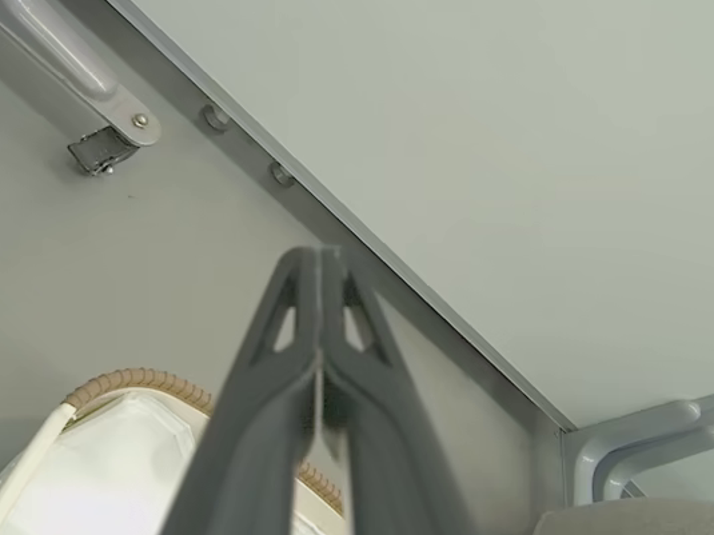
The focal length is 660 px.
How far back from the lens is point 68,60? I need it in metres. Its depth is about 0.530 metres.
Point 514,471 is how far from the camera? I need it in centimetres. Roughly 94.1 centimetres.
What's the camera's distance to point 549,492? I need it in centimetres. Estimated at 97.1 centimetres.
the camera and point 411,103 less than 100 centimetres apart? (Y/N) Y.
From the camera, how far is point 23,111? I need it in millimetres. Close to 578 millimetres.
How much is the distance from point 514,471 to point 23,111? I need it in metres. Close to 0.772 metres.
